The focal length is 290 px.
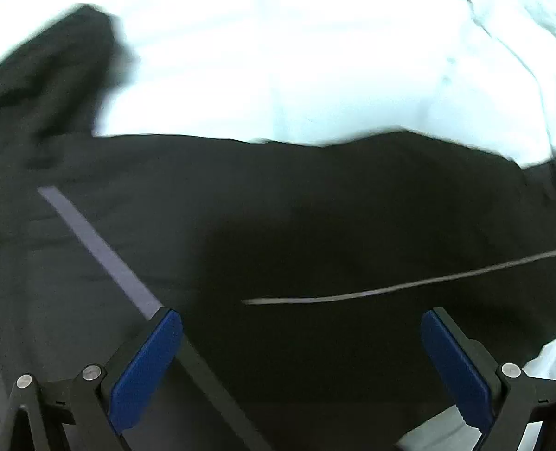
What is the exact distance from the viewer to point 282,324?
0.17 meters

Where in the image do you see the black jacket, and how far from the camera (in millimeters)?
[264, 234], 189 millimeters

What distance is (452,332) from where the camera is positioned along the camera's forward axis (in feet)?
0.27

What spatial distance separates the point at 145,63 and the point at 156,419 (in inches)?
13.93

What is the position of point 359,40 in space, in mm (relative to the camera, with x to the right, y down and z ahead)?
(101, -244, 309)

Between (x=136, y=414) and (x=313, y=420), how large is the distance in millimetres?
114

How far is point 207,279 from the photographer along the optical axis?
6.85 inches

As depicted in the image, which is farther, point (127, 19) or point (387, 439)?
point (127, 19)

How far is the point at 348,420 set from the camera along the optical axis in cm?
14.2

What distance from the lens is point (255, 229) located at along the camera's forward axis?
19.0 cm

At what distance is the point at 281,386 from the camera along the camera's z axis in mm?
150

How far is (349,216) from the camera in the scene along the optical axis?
0.20m

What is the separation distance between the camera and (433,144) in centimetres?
23.6

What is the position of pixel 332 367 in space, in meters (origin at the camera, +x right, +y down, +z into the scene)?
(0.031, 0.086, 0.155)

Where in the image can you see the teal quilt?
(310,49)

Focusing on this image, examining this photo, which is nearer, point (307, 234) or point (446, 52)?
point (307, 234)

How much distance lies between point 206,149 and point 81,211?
0.11 meters

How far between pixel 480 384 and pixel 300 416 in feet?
0.39

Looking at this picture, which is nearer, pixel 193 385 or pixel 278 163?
pixel 193 385
